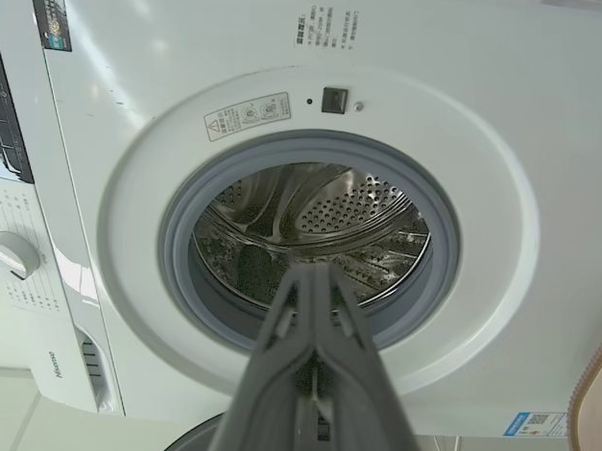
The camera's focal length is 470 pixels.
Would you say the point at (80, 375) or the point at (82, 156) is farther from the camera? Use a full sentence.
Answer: Between the point at (80, 375) and the point at (82, 156), the more distant from the lens is the point at (80, 375).
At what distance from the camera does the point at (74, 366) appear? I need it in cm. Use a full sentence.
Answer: Relative to the camera, the point at (74, 366) sits at a depth of 61 centimetres.
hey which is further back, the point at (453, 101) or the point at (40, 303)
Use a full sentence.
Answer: Of the pair the point at (453, 101) and the point at (40, 303), the one farther out is the point at (40, 303).
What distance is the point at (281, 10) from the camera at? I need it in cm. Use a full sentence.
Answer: Measured from the camera, the point at (281, 10) is 37 centimetres away.
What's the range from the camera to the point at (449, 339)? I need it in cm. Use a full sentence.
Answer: The z-distance from the camera to the point at (449, 339) is 61 centimetres.
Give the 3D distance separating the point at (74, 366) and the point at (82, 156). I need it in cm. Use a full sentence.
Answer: From the point at (74, 366) to the point at (82, 156) it is 32 centimetres.
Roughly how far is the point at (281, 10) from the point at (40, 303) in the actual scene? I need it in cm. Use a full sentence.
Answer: The point at (40, 303) lies at a distance from the point at (281, 10) of about 43 centimetres.
